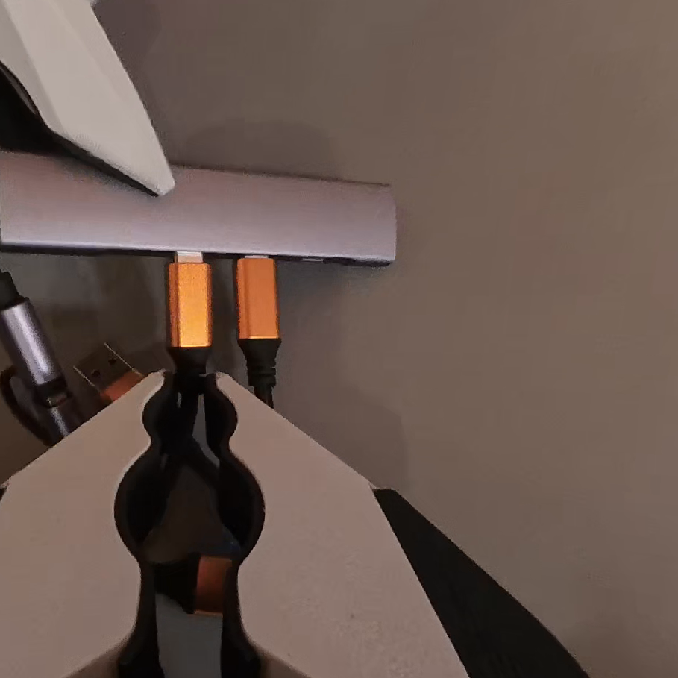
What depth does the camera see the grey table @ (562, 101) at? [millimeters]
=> 212 mm.
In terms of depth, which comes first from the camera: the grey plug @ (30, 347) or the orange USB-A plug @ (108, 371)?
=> The grey plug.
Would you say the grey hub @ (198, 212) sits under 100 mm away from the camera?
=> Nope.
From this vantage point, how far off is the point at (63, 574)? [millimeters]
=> 70 mm.
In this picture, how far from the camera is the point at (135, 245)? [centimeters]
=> 13.6 cm.
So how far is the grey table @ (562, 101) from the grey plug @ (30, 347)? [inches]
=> 6.7 in.
